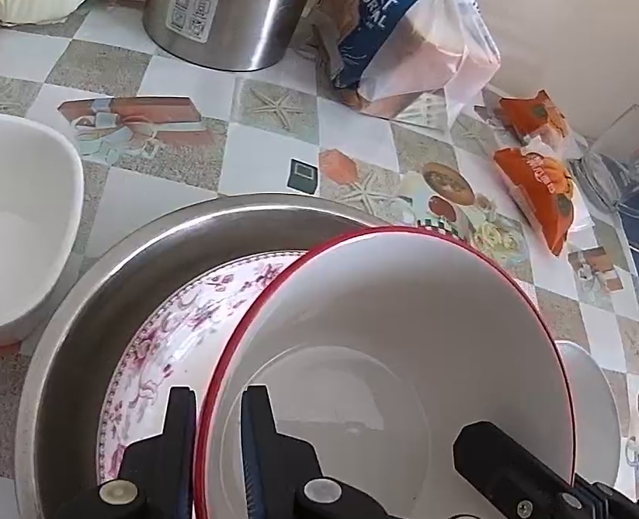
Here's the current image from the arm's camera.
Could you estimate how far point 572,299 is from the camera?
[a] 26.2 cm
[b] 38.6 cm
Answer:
b
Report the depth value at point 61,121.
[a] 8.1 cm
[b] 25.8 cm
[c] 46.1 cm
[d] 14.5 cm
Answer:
b
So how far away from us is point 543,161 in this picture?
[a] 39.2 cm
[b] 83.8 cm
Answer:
a
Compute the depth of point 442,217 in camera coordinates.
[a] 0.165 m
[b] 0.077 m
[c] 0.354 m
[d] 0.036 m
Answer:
c
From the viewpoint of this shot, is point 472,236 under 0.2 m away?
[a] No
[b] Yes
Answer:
a
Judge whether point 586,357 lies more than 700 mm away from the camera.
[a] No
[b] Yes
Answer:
a
